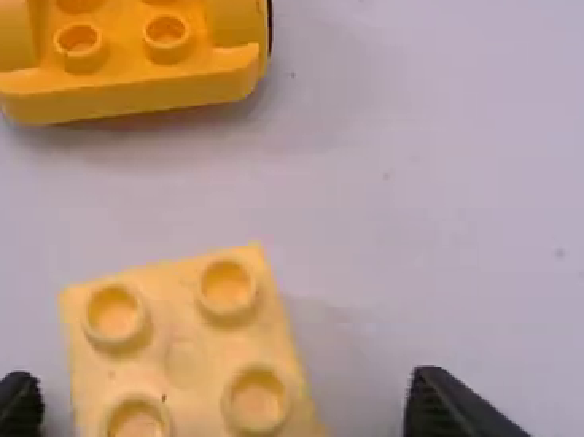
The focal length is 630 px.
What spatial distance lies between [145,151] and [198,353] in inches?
2.11

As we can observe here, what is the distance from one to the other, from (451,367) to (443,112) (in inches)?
2.24

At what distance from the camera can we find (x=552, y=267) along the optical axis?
4.91 inches

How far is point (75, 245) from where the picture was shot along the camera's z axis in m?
0.116

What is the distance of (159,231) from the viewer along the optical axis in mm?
119

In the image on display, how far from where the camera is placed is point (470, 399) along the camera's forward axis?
0.273 feet

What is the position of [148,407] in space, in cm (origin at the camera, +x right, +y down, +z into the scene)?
(-1.9, 2.5, 8.2)

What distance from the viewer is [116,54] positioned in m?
0.113

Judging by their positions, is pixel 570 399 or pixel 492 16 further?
pixel 492 16

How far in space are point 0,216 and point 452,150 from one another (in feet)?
0.307

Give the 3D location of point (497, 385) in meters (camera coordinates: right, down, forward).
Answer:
(0.035, 0.028, 0.112)

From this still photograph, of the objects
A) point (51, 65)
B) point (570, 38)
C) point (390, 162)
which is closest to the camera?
point (51, 65)

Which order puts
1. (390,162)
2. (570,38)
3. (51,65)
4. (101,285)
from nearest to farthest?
(101,285) → (51,65) → (390,162) → (570,38)

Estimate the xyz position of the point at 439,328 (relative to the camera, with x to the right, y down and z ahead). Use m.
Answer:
(0.026, 0.019, 0.116)

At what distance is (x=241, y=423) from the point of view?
0.082 metres

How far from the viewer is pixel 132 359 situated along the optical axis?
8.6 cm

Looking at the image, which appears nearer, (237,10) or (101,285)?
(101,285)

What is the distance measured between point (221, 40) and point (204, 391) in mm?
65

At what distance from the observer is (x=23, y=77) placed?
4.27 inches

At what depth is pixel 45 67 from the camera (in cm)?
11.0

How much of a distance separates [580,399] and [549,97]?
6.7 centimetres

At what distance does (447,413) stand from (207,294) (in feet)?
0.119

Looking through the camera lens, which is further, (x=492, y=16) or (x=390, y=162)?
(x=492, y=16)
